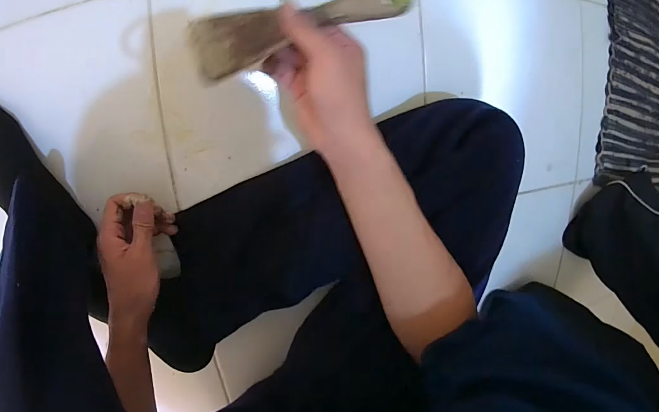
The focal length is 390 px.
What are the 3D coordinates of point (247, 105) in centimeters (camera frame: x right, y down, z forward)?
(-8.5, -10.5, 39.3)

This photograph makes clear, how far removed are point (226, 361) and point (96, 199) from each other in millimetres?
287

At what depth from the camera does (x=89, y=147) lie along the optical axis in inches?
14.14

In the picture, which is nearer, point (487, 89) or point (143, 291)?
point (143, 291)

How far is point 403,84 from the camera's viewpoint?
43.4cm

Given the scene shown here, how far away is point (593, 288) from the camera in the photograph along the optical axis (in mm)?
540

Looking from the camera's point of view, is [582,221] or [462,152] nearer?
[462,152]

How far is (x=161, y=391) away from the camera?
559 millimetres

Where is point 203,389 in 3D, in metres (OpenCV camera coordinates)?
(-0.211, 0.318, 0.592)

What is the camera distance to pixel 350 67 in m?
0.285

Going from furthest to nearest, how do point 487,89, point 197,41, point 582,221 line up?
point 582,221 → point 487,89 → point 197,41

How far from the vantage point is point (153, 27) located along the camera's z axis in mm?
335

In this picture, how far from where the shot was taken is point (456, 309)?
1.086ft

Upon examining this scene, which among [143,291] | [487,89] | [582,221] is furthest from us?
[582,221]

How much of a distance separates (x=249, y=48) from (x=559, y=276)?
25.28 inches

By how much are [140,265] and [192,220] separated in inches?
3.48

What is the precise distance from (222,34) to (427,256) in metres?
0.247

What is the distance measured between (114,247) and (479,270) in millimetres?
368

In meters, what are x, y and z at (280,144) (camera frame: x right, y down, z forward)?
(-0.052, -0.065, 0.409)

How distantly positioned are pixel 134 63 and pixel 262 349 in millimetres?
401

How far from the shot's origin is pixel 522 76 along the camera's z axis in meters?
0.469

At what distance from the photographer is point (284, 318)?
0.507m
